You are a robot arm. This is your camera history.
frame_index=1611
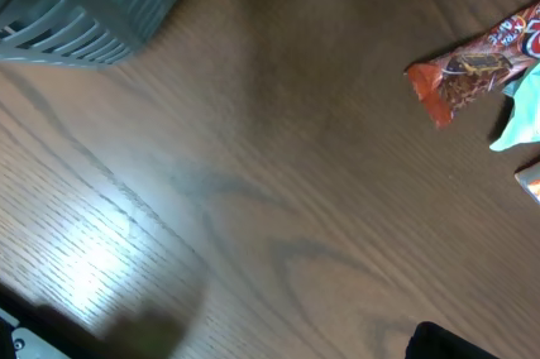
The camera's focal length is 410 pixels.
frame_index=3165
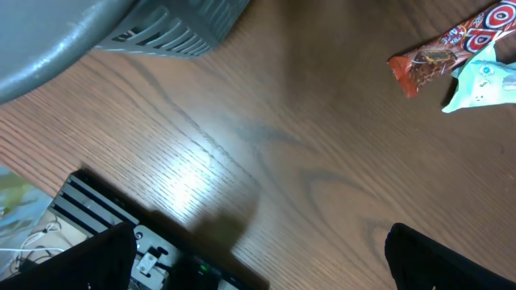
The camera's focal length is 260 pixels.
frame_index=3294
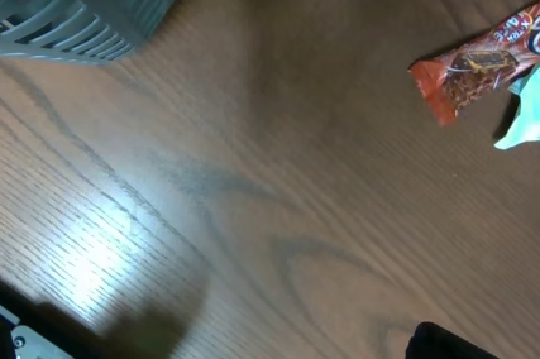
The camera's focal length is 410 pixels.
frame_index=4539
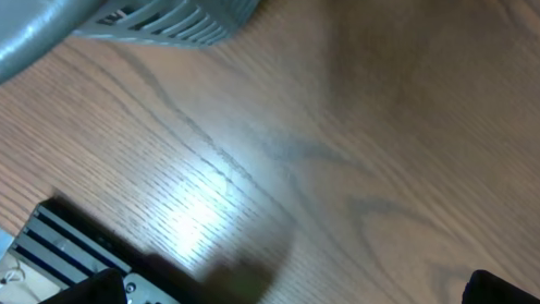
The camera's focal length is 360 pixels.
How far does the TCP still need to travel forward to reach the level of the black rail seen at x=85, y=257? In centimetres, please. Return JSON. {"answer_cm": 19.1}
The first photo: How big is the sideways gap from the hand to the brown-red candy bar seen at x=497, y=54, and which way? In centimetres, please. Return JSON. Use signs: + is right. {"right_cm": 21.0}
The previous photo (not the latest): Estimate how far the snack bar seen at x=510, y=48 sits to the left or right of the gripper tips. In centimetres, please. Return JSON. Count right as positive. {"right_cm": 22.3}
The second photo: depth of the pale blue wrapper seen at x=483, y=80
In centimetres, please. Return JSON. {"answer_cm": 28.0}
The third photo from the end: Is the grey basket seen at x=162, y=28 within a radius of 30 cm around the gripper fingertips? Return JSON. {"answer": true}
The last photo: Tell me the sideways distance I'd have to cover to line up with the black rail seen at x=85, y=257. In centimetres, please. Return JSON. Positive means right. {"right_cm": -19.9}
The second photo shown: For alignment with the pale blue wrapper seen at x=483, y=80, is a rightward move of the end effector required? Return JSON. {"answer": true}
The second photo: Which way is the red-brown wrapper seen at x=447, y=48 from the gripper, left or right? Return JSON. {"answer": "right"}
